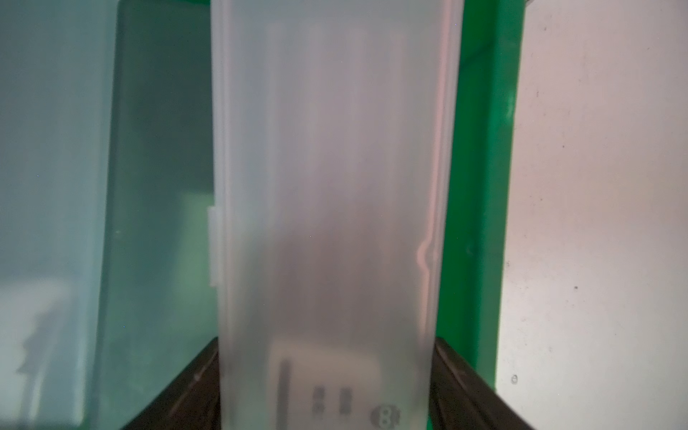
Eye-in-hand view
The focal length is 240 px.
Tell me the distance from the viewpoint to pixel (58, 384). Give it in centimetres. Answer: I'd say 10.4cm.
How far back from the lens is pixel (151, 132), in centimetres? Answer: About 10.5cm from the camera.
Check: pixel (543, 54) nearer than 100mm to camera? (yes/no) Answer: no
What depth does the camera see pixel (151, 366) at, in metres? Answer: Estimated at 0.107m.
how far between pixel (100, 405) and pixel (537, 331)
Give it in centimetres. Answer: It's about 25.1cm.
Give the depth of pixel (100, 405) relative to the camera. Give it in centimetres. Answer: Approximately 10.5cm.
